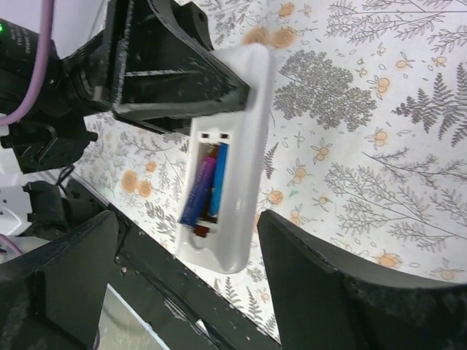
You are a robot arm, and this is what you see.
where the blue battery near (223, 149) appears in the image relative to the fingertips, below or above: Above
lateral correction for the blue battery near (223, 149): Right
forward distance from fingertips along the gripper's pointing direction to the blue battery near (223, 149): 5 centimeters
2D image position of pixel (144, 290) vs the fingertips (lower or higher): Lower
